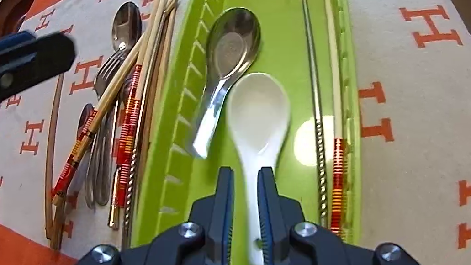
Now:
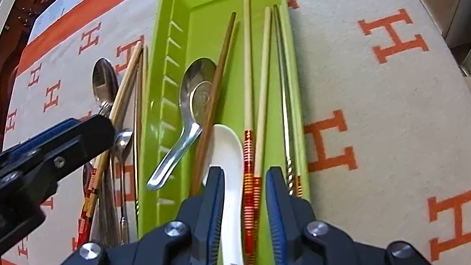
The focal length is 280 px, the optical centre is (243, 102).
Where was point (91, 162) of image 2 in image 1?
[90, 103]
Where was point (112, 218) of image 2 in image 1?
[105, 169]
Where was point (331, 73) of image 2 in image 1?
[372, 47]
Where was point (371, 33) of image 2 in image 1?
[411, 20]
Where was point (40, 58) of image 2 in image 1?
[54, 4]
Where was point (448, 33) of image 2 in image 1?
hidden
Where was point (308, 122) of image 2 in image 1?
hidden
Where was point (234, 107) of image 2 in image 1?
[269, 64]
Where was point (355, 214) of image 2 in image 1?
[388, 189]
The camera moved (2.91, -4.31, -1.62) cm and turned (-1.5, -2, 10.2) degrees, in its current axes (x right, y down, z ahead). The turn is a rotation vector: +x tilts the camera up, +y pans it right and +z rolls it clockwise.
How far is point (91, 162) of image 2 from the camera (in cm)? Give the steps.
In image 1: (90, 103)
Lens distortion: too large to triangulate
Depth: about 26.7 cm
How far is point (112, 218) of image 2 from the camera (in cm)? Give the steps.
In image 1: (105, 169)
Lens distortion: too large to triangulate
Depth: about 23.9 cm
